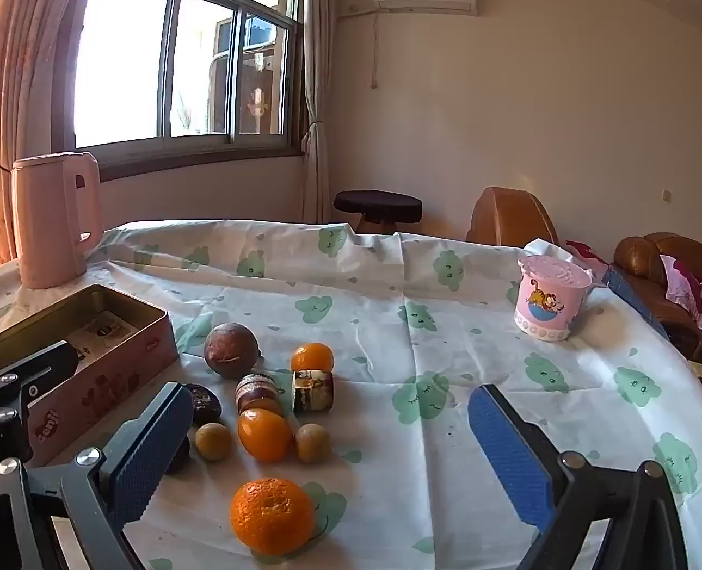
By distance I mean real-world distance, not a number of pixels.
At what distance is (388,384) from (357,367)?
36mm

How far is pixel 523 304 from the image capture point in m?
0.385

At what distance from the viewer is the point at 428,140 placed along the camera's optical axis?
2292 mm

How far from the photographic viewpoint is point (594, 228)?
6.595ft

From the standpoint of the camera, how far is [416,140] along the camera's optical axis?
2.323 meters

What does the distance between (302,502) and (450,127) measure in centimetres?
253.4

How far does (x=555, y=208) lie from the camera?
209.9cm

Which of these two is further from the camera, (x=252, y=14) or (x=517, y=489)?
(x=252, y=14)

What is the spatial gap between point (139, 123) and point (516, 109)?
2.365 m

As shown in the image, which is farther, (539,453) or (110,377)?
(110,377)

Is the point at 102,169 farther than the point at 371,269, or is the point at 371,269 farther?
the point at 102,169

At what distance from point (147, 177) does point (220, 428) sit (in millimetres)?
1434

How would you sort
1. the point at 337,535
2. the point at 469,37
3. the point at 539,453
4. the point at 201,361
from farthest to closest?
the point at 469,37 → the point at 201,361 → the point at 337,535 → the point at 539,453

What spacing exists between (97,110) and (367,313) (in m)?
1.422

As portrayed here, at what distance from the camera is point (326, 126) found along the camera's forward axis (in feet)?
8.117

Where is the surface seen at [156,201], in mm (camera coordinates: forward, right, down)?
(1314, -884, -390)

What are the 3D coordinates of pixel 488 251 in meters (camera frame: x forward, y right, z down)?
(0.486, 0.213, -0.052)

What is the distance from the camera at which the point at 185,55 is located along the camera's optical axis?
1.266 m

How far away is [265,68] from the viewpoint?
6.105 ft

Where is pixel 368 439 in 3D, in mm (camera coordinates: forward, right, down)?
(225, 14, 112)

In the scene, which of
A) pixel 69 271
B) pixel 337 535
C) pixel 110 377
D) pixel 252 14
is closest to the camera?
pixel 337 535

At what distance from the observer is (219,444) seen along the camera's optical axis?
0.618 ft

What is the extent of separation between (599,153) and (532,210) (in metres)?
1.344
